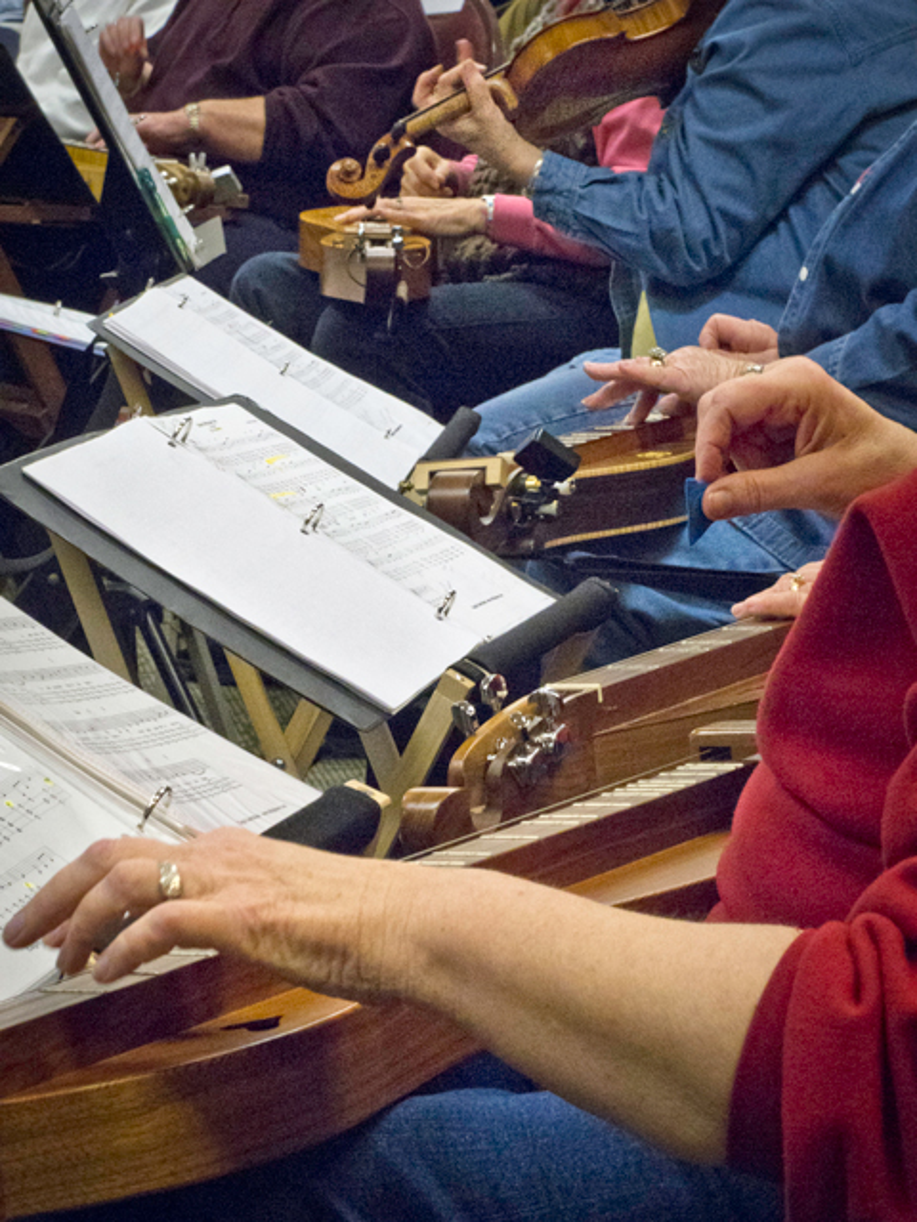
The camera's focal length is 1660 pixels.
Q: Need the farther of the spot at (x=654, y=957) and the spot at (x=711, y=812) from the camera.
A: The spot at (x=711, y=812)
Q: Find the distance between the sheet music located at (x=291, y=558) and the camera. Measure in m. Round it.
A: 0.93 m
Q: What distance separates the spot at (x=302, y=602) from the camera in m? Round it.
A: 0.90 m
Q: How far does the camera sit from the spot at (x=222, y=537) in m? Round it.
A: 0.93 m
